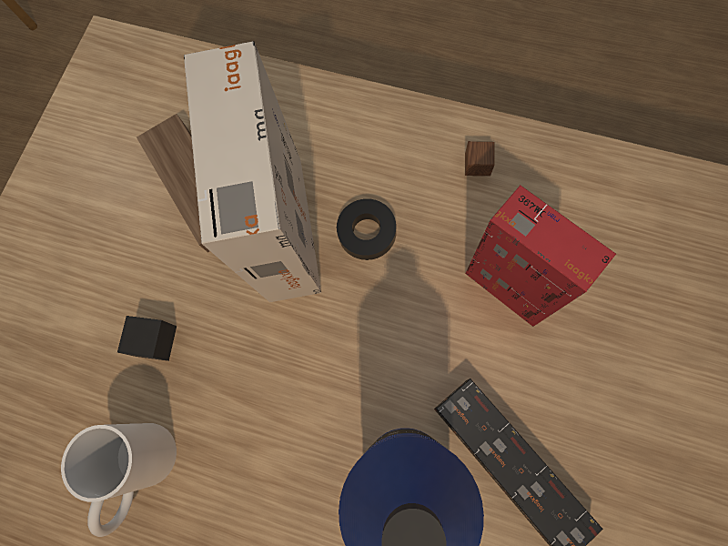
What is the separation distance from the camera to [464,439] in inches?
20.19

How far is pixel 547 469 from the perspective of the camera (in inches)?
19.73

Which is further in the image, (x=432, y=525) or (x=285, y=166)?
(x=285, y=166)

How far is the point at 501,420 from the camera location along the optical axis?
1.690 ft

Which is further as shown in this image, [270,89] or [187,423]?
[187,423]

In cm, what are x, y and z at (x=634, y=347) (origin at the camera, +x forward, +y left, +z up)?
(56.1, -28.9, -7.9)

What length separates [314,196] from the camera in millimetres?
631

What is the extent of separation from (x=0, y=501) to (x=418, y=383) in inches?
18.29

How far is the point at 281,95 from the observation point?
2.198 ft

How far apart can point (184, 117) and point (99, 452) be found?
0.406m

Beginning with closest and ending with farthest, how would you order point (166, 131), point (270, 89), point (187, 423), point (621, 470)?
point (270, 89), point (621, 470), point (187, 423), point (166, 131)

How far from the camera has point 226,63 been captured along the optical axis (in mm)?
432

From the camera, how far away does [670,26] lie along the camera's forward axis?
1.561m

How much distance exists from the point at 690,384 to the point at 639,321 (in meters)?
0.079

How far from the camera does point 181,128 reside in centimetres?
63.4

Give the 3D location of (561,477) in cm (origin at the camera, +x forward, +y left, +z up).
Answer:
(53.3, -20.0, -20.7)

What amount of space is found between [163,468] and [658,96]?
5.215ft
